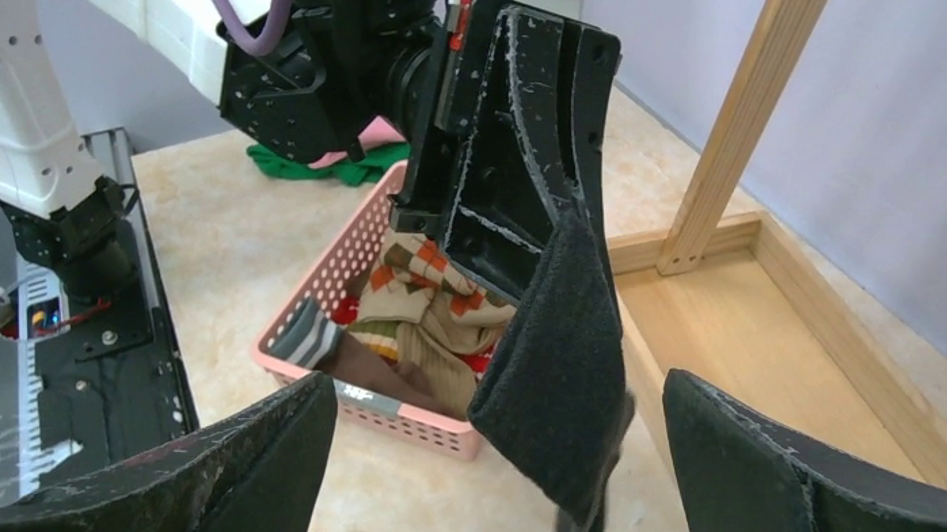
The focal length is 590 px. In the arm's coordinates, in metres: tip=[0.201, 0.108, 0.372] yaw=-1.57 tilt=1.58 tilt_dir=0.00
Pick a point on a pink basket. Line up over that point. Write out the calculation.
Pink basket: pixel (394, 417)
Spot straight below the gripper: (496, 436)
Error right in the image ≈ -0.074 m
Error up in the image ≈ 0.157 m
Image right, in the arm's axes = (cos(yaw), sin(yaw)) = (cos(-1.57), sin(-1.57)) = (0.001, -1.000)
Image up, in the arm's axes = (-sin(yaw), cos(yaw)) = (1.000, 0.001)
Move = error right × image right + error up × image up = -0.074 × (0.001, -1.000) + 0.157 × (1.000, 0.001) = (0.157, 0.074) m
Target = tip + move = (0.201, 0.108) + (0.157, 0.074) = (0.358, 0.182) m
Distance to move = √(0.157² + 0.074²) = 0.174 m
Lined up before the move (within 0.02 m)? 0.174 ≥ 0.02, so no
